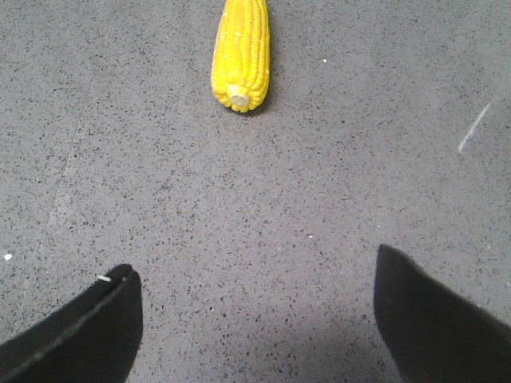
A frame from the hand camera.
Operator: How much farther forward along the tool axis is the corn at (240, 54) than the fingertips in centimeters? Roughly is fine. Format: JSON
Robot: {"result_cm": 26}
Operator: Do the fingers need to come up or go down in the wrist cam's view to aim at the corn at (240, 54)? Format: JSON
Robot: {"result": "up"}
